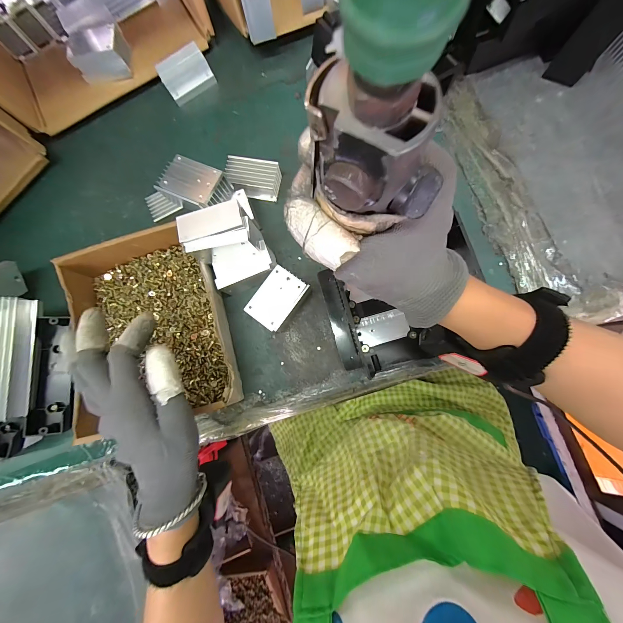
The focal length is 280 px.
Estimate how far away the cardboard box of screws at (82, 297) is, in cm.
32.5
